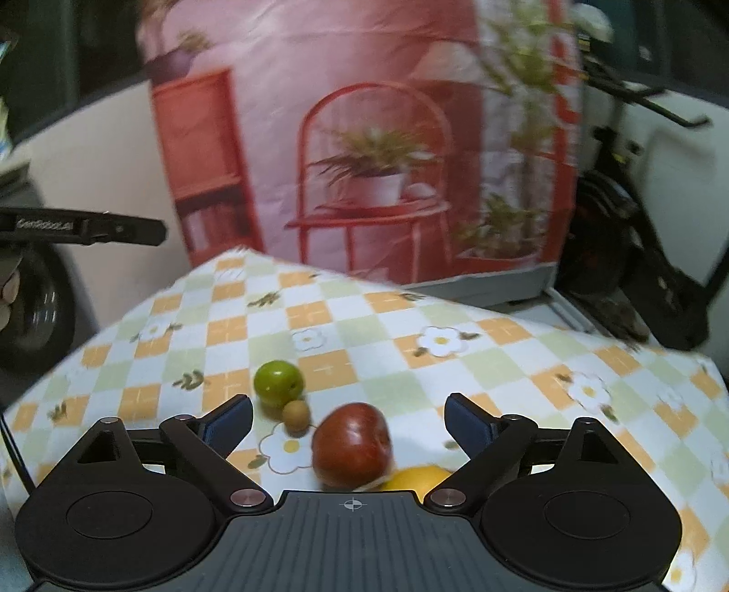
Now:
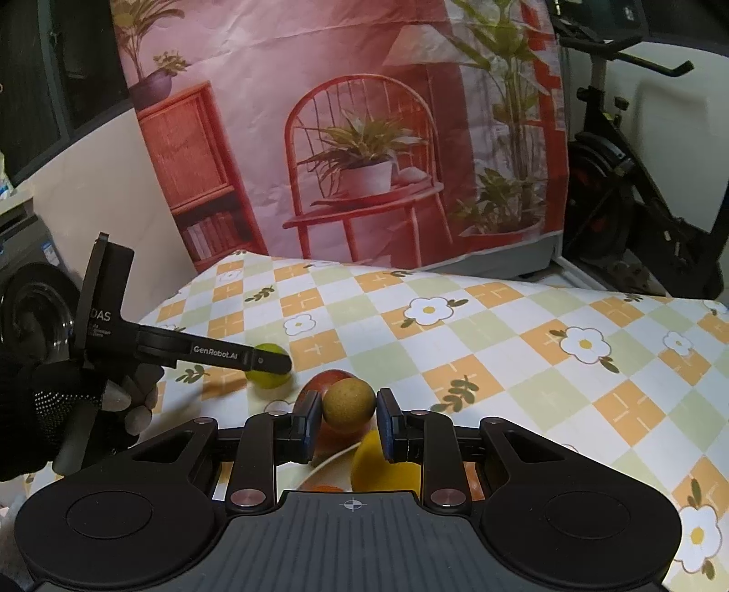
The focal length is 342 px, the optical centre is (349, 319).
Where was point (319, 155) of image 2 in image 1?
[331, 158]
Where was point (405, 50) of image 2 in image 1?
[433, 66]
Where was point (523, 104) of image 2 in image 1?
[538, 135]
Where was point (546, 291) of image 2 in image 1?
[553, 333]
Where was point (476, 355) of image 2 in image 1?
[488, 394]
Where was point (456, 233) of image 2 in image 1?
[455, 254]
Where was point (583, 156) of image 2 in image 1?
[589, 194]
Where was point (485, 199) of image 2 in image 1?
[488, 223]
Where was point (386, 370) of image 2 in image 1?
[399, 400]
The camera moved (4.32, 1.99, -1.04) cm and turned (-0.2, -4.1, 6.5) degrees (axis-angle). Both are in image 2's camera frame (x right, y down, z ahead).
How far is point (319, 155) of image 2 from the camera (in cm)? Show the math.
In image 1: (331, 158)
Lens distortion: too large to triangulate
Depth ≈ 78.2 cm
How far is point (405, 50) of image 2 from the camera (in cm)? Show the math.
In image 1: (433, 66)
Lens distortion: too large to triangulate
Depth ≈ 65.9 cm
